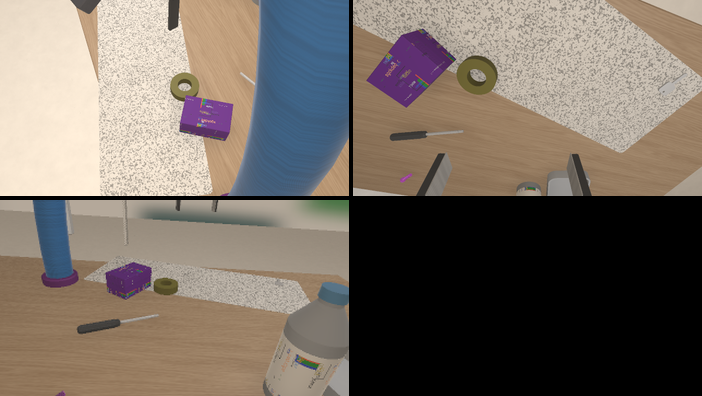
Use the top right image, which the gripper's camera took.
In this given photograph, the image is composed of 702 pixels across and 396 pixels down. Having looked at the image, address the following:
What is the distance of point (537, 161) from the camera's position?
1.398 ft

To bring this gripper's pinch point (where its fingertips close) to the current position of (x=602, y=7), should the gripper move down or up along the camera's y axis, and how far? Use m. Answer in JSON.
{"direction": "up", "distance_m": 0.180}

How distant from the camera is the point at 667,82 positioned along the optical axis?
0.31 meters

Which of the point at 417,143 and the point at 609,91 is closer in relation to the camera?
the point at 609,91

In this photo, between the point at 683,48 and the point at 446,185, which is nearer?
the point at 683,48

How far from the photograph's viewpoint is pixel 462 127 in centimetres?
36.5

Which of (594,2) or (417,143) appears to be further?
(417,143)

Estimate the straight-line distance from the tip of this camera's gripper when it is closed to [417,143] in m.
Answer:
0.36

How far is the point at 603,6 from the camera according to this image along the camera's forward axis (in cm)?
24.8

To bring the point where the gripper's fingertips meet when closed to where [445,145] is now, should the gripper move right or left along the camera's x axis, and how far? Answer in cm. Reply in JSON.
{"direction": "left", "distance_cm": 17.8}

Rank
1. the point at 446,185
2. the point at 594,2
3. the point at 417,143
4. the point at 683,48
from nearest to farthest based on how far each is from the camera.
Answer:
the point at 594,2, the point at 683,48, the point at 417,143, the point at 446,185

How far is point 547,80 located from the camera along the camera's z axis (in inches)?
12.14

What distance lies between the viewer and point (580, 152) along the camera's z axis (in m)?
0.41

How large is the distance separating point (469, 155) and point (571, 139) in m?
0.25

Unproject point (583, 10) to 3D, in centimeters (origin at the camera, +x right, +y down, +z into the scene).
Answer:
(8.3, -13.0, 25.0)

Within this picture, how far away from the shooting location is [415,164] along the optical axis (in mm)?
429

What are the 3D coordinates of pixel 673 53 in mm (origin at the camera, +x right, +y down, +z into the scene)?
(248, -75, 285)

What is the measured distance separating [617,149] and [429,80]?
16.58 inches

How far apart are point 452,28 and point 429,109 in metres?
0.17

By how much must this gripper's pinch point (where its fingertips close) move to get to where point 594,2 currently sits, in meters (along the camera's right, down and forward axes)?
(0.111, -0.185, 0.121)

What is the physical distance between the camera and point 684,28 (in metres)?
0.26

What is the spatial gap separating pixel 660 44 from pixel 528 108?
0.821 feet

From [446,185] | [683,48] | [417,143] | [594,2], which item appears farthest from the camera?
[446,185]

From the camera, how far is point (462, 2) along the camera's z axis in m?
0.24

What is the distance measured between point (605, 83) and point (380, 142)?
1.671ft

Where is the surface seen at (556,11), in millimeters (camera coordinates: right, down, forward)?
(43, -130, 250)

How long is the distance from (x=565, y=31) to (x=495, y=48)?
0.12 m
